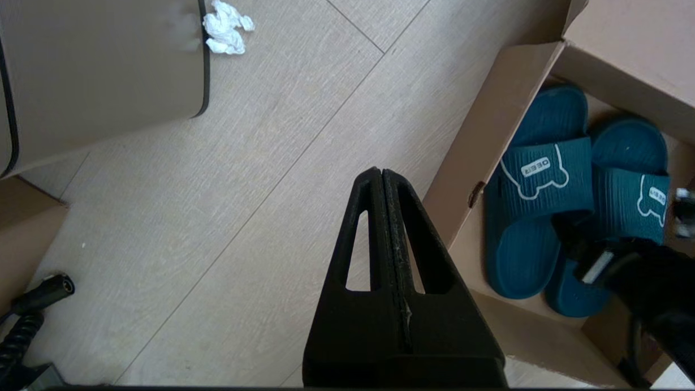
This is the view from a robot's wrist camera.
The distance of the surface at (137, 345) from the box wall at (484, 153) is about 56 cm.
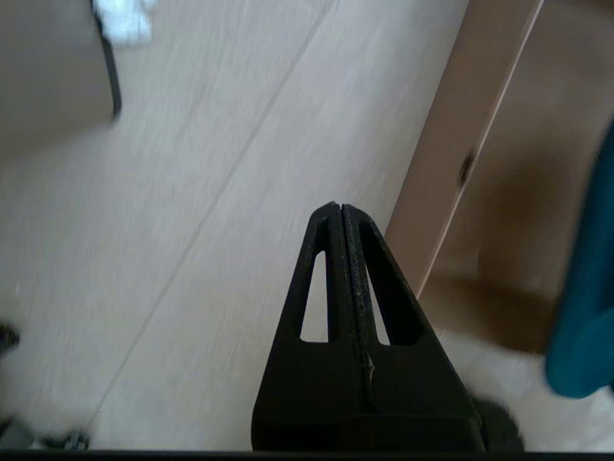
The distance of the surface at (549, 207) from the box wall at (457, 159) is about 21 cm.
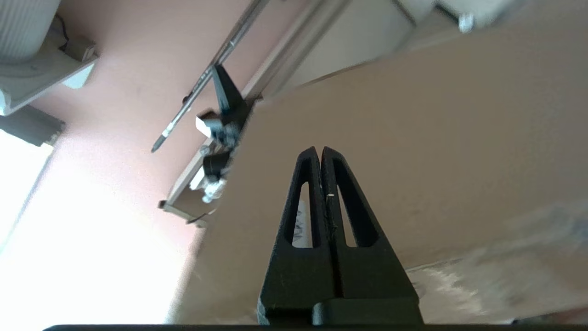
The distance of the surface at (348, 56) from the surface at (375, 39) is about 11 cm.
